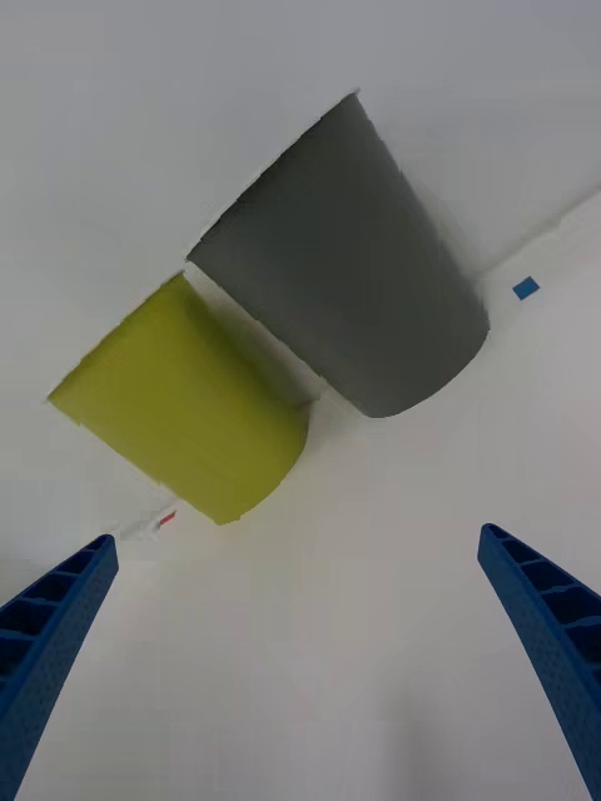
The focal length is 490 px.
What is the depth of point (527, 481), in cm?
28.1
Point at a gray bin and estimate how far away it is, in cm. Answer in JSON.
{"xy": [334, 248], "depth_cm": 37.3}
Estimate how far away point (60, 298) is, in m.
0.608
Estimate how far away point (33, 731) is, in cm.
9.9
